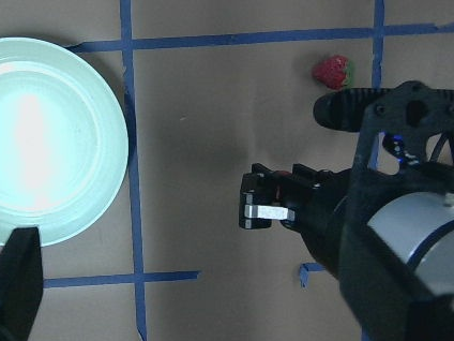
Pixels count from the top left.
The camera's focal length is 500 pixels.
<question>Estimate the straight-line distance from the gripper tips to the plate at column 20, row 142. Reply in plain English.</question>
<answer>I estimate 348mm.</answer>
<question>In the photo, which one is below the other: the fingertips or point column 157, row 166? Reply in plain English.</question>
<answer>In the photo, the fingertips are below point column 157, row 166.</answer>
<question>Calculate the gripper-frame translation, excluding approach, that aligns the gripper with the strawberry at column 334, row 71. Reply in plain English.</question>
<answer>I'd say 144mm to the right and 19mm up.</answer>
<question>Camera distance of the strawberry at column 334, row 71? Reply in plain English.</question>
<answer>That's 452mm.</answer>
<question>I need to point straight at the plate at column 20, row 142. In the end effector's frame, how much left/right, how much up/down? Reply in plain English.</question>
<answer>Go 146mm to the left and 50mm down.</answer>
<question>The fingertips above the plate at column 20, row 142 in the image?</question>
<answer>No.</answer>
